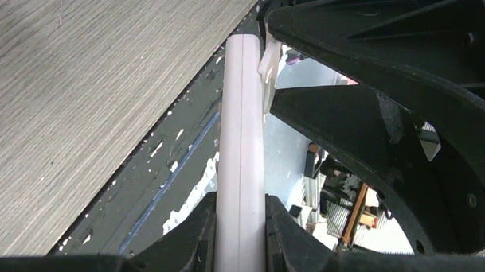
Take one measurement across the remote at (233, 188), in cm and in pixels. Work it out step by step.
Actual size ≈ 1.5 cm
Opposite edges: (217, 188), (264, 188)
Size in the image = 264 - 217 = 47 px
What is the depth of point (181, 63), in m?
0.315
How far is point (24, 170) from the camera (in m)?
0.210
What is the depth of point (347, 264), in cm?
3.8
